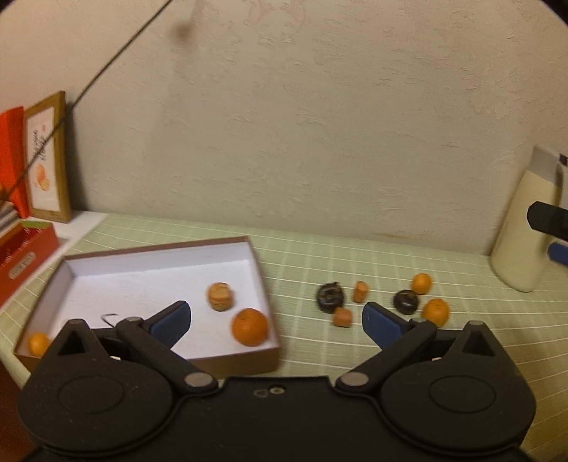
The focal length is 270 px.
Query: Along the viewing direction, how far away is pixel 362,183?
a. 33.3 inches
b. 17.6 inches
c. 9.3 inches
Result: b
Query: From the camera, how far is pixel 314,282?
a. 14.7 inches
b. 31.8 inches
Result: a
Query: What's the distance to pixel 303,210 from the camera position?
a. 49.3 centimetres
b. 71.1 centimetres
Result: a
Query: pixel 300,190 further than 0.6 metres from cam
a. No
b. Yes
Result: a
